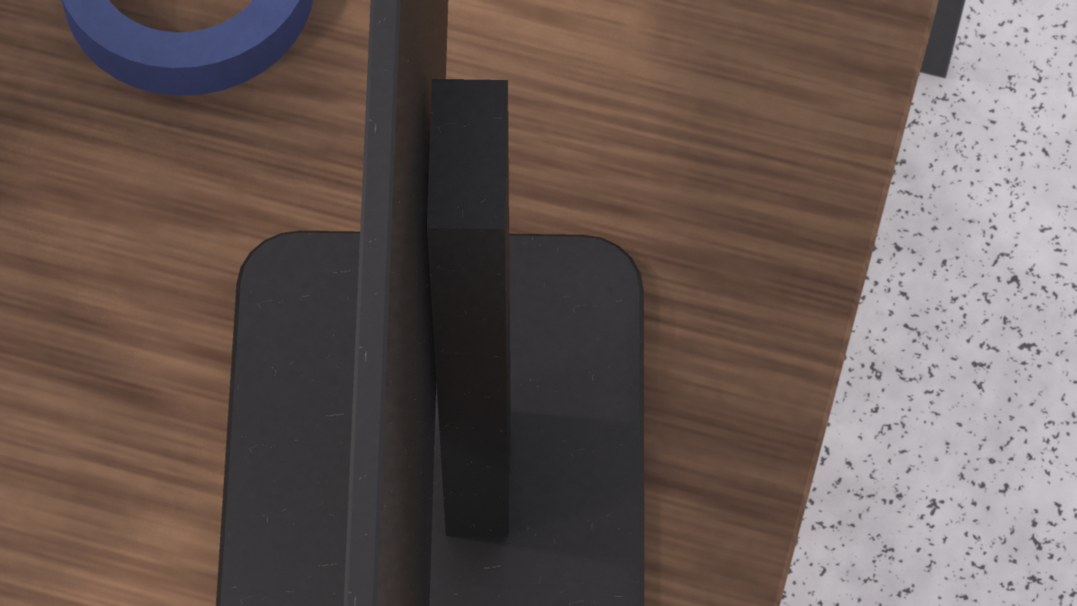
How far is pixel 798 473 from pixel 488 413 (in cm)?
18.5

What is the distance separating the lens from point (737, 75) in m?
1.314

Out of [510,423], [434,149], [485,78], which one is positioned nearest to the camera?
[434,149]

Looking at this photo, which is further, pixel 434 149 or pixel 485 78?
pixel 485 78

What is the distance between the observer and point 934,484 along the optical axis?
2035mm

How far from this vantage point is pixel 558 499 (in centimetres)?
121.7

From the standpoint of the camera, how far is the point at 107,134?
1.300 meters

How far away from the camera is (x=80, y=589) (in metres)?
1.210

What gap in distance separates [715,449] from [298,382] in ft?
0.568

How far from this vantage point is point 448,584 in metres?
1.201

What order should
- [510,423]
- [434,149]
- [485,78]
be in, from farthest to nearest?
1. [485,78]
2. [510,423]
3. [434,149]

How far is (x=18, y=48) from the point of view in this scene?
131.9 cm

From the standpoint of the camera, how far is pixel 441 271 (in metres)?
0.995

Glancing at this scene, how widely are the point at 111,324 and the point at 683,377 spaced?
0.240 meters

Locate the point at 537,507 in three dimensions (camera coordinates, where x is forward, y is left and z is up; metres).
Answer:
(1.215, 0.000, -0.082)

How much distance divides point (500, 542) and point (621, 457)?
0.201 ft

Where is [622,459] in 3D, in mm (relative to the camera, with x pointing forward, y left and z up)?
(1225, -34, -63)

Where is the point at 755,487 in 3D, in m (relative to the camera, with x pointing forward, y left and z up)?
(1.231, -0.088, -0.075)

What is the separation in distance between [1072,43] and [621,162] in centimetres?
96.5

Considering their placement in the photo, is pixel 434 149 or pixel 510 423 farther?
pixel 510 423

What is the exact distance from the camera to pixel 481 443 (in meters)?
1.124

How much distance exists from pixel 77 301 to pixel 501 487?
0.716ft
